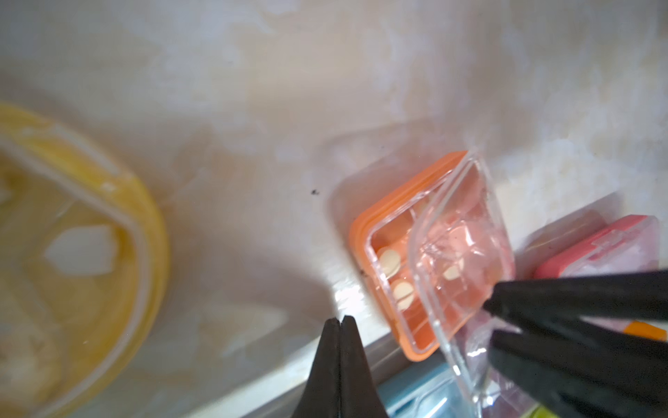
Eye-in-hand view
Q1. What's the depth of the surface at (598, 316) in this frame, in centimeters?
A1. 6.2

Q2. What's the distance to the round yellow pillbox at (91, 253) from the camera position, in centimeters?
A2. 6.4

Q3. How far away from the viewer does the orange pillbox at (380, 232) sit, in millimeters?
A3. 100

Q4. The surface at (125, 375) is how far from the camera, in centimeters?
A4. 7.7

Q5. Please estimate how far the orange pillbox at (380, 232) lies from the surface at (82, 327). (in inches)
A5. 3.8

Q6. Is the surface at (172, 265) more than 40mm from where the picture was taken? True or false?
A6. True

